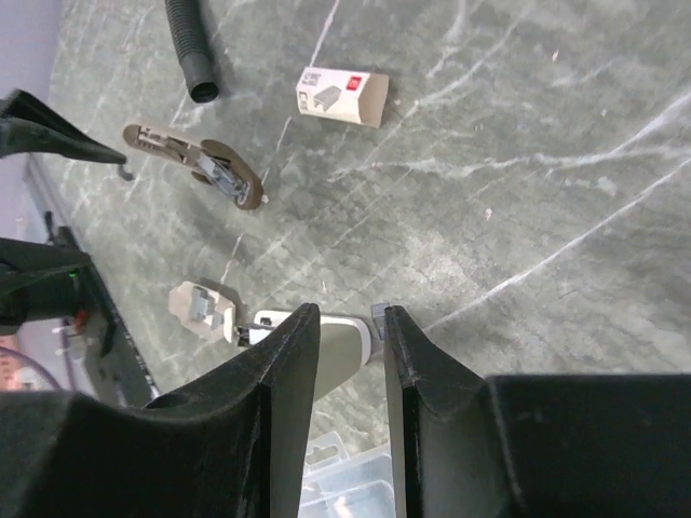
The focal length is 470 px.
Prompt: I want to know how far the surface at (497, 171) is from the camera. Use meters.
Response: 0.222 m

Prompt: Which one is deeper in the image, the surface at (617, 179) or the surface at (99, 288)?
Response: The surface at (99, 288)

Prompt: How far does the camera sit from the surface at (685, 90) in meters?
Response: 0.168 m

